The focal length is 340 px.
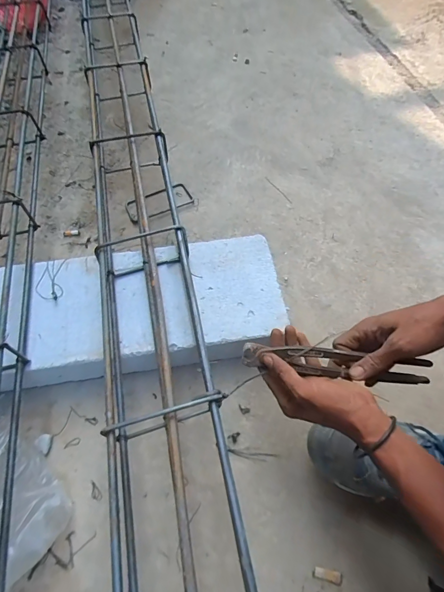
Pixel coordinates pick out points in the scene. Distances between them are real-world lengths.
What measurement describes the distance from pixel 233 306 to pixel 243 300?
2.0cm

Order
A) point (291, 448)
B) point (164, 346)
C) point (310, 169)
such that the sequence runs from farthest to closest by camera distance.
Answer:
point (310, 169), point (291, 448), point (164, 346)

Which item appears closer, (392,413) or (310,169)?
(392,413)

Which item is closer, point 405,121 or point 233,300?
point 233,300

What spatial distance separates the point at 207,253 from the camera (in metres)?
0.584

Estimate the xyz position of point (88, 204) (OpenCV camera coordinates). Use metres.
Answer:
(-0.291, -0.199, 0.733)

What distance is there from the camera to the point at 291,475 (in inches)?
18.94

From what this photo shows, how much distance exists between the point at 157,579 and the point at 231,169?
752mm

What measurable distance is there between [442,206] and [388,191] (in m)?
0.116

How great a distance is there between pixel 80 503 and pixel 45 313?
276 mm

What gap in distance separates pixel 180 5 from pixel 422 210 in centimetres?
107.7

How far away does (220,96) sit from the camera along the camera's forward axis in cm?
90.9

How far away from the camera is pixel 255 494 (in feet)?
1.548

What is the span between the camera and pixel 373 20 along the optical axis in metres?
1.127

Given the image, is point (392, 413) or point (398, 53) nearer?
point (392, 413)

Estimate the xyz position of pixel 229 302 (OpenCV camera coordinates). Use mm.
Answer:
(12, 10, 538)

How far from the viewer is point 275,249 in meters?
0.678

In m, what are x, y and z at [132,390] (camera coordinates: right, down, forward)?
(-0.143, 0.152, 0.541)

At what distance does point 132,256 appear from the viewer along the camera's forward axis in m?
0.577

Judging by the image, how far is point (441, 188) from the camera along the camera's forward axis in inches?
29.81

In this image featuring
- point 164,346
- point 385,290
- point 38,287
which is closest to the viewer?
point 164,346

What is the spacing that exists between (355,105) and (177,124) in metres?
0.478

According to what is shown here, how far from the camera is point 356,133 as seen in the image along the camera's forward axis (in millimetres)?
849
